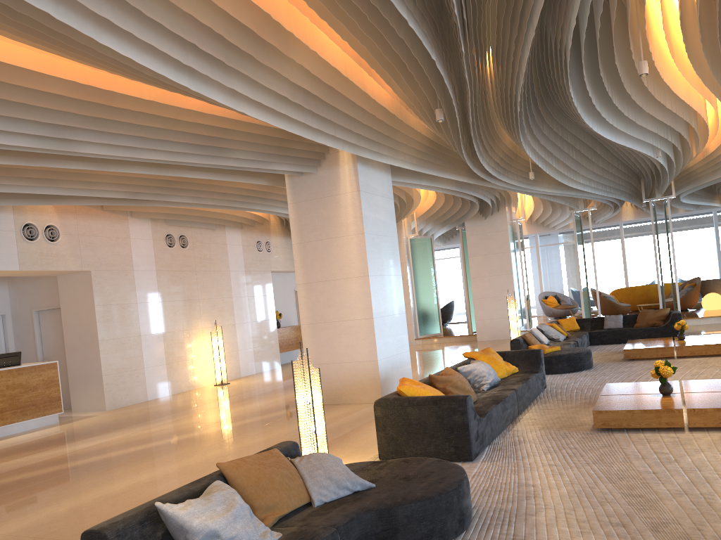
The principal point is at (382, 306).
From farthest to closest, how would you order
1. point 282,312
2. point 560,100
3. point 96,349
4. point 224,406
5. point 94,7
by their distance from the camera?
1. point 282,312
2. point 96,349
3. point 224,406
4. point 560,100
5. point 94,7

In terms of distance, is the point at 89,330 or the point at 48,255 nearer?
the point at 48,255

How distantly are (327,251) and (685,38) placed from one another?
210 inches

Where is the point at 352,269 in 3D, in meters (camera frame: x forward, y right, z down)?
(9.22, -0.44, -0.54)

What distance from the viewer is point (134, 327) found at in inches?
483

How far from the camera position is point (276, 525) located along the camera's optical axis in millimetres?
3474

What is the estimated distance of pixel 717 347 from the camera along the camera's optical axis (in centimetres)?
1010

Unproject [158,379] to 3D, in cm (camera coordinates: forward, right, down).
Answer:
(1270, -456, 149)

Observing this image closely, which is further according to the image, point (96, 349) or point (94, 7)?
point (96, 349)

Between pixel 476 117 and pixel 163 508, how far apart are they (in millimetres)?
7392

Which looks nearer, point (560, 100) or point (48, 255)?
point (560, 100)

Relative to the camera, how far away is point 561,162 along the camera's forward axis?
12.0m

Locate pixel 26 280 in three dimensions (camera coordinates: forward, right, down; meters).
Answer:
(12.48, -7.11, -0.50)

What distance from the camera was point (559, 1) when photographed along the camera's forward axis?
16.6 feet

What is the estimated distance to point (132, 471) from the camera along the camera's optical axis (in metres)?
6.47

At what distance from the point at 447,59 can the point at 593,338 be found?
30.4 ft

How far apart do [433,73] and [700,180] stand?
11.4 meters

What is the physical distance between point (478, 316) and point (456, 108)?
11.5m

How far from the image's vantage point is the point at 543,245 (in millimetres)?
24988

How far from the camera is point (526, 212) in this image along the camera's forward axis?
23.3m

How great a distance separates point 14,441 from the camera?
918cm

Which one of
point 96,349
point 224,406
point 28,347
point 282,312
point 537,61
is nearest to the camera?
point 537,61

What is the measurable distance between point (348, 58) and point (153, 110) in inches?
88.7
